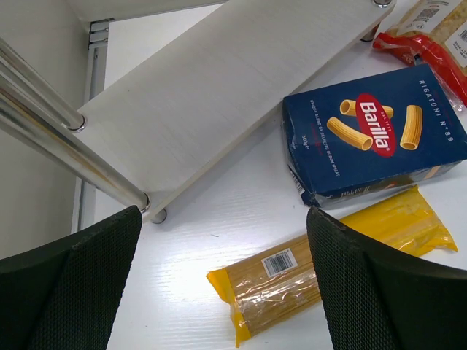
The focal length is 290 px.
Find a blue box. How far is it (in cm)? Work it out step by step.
Position in the image: (331, 169)
Opposite edges: (289, 154), (454, 114)
Apparent size = √((454 - 289)² + (154 - 114)²) = 170 px
True size ≈ 20.7 cm
Depth = focal length × true size / apparent size = 290 × 20.7 / 170 = 35.3 cm
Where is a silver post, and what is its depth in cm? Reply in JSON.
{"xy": [15, 68], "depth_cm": 28.4}
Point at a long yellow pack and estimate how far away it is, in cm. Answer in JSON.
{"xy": [270, 286], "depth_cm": 33.5}
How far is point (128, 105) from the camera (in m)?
0.399
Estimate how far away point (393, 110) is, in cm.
35.2
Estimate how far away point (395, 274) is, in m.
0.066
